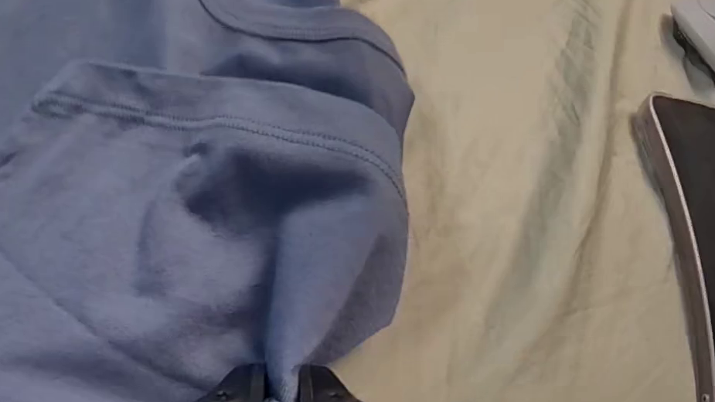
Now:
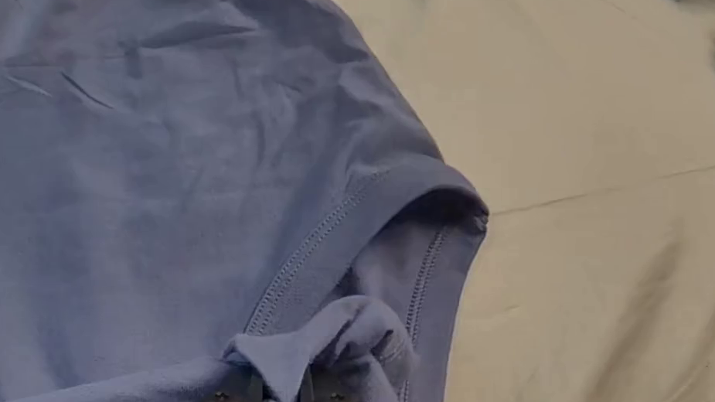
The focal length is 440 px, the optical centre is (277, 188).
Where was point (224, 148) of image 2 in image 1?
out of view
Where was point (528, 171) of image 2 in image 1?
out of view
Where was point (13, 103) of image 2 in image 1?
out of view
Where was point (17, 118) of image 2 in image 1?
out of view
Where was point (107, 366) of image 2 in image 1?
out of view
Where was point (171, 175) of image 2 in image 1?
out of view
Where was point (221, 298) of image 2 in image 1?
out of view
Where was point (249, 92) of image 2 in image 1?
out of view
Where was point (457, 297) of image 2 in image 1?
out of view
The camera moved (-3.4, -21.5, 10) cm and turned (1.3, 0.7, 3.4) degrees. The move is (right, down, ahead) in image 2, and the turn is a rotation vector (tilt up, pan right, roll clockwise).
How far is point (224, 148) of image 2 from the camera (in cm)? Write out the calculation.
Same point in image 1: out of view, so can't triangulate
Estimated depth ≈ 17.9 cm
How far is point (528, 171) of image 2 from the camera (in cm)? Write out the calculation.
Same point in image 1: out of view, so can't triangulate
Estimated depth ≈ 16.7 cm
